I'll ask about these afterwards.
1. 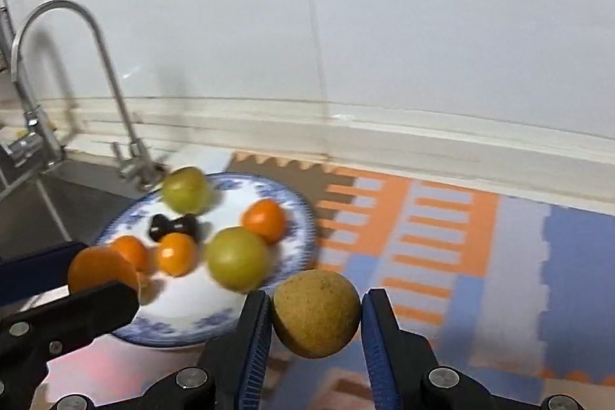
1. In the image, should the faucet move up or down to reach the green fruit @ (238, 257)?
down
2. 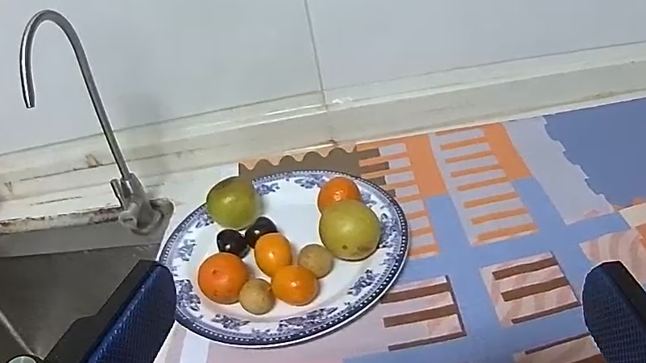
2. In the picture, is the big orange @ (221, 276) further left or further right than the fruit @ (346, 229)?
left
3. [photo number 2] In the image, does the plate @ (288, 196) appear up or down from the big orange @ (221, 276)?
up
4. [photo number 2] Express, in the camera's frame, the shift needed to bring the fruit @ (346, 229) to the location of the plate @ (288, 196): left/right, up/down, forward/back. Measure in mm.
left 64, up 10, forward 103
